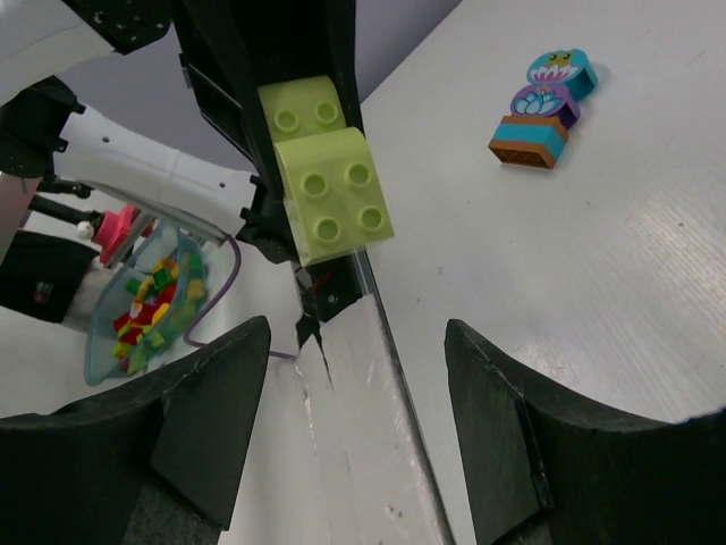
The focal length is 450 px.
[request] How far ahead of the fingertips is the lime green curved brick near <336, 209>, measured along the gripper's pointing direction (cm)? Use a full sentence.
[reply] Depth-wise, along the approach, the lime green curved brick near <336, 209> lies in front of the fingers by 3.3 cm.
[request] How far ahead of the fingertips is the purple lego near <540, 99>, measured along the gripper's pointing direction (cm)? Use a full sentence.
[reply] Depth-wise, along the approach, the purple lego near <540, 99> lies in front of the fingers by 33.3 cm.
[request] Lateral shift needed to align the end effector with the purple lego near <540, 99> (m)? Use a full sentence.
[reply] In the left-right direction, the purple lego near <540, 99> is displaced from the claw by 0.170 m to the right.
